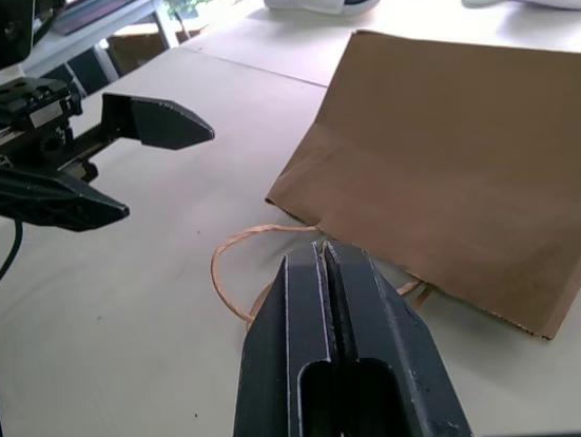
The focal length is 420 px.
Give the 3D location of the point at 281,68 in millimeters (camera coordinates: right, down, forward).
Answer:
(-12, -185, 513)

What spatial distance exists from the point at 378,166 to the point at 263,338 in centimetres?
21.8

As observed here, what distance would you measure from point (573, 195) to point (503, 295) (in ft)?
0.194

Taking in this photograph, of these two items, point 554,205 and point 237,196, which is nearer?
point 554,205

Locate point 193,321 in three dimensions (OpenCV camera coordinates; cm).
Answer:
(-6.2, 6.6, 26.4)

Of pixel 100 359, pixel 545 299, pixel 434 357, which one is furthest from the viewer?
pixel 100 359

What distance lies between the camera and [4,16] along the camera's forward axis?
18.9cm

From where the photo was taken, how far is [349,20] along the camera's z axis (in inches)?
21.89

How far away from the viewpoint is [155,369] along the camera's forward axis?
24.7cm

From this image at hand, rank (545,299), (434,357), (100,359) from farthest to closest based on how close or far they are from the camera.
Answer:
(100,359)
(545,299)
(434,357)

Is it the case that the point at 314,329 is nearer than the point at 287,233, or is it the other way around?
the point at 314,329

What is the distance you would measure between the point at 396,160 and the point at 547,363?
0.450 feet

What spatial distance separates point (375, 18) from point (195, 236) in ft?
1.275

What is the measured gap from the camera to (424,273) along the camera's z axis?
0.723 ft

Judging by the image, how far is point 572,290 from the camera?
189 mm

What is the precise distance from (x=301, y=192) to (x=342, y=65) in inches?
4.07

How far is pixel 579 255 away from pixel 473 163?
72mm

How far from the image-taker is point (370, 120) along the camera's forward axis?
0.286 metres

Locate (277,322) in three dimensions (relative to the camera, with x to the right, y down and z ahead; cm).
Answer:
(-0.2, 1.7, 6.9)

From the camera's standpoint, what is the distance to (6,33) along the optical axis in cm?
19.4

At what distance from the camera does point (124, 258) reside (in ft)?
1.098

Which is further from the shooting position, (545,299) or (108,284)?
(108,284)

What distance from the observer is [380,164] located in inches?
10.64
